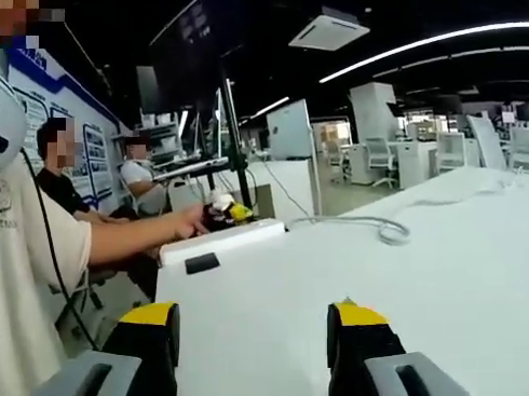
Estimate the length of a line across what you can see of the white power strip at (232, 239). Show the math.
Actual size ≈ 21.9 cm
Edge pixels: (161, 257), (284, 226)
Apparent size = sqrt((284 - 161)^2 + (257 - 226)^2) = 127 px
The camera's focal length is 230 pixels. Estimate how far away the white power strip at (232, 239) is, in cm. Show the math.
Distance = focal length * actual size / apparent size = 230 * 21.9 / 127 = 39.7 cm
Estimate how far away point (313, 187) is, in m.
2.29
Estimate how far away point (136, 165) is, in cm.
200.2
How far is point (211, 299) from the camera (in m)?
0.24
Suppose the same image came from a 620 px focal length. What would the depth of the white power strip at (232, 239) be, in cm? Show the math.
Distance = focal length * actual size / apparent size = 620 * 21.9 / 127 = 106.9 cm
